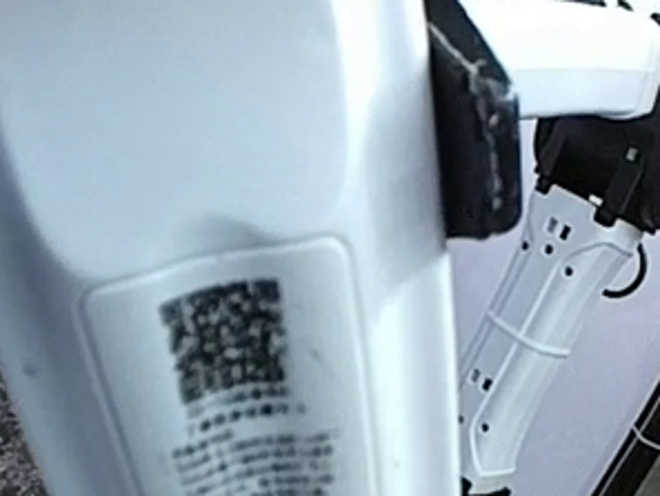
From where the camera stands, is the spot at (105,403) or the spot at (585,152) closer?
spot at (105,403)

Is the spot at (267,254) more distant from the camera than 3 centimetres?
yes

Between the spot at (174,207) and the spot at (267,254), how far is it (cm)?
0.9

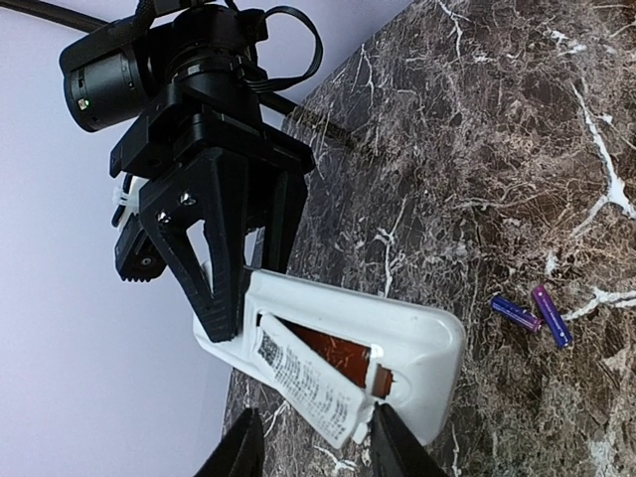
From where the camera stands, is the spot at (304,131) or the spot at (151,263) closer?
spot at (151,263)

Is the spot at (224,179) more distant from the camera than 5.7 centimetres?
yes

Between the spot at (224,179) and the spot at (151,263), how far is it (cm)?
11.7

